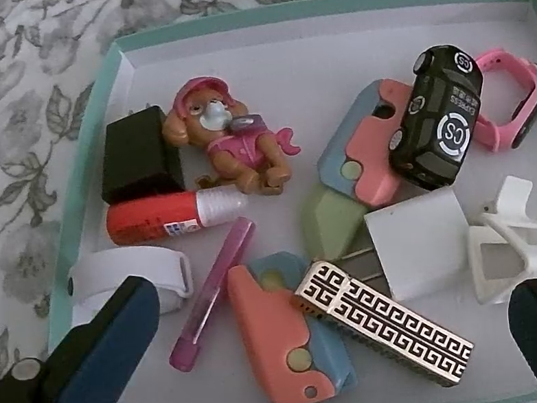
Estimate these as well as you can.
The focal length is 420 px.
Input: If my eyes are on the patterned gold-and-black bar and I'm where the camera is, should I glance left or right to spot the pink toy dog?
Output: Left.
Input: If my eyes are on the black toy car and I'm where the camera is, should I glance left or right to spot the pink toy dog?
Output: Left.
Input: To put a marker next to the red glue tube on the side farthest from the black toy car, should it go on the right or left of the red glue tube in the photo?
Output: Left.
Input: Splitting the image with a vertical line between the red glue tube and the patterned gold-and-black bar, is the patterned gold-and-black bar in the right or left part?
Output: Right.
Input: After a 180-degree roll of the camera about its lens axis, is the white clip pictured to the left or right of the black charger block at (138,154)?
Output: Left.
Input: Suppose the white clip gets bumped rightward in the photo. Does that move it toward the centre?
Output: No.
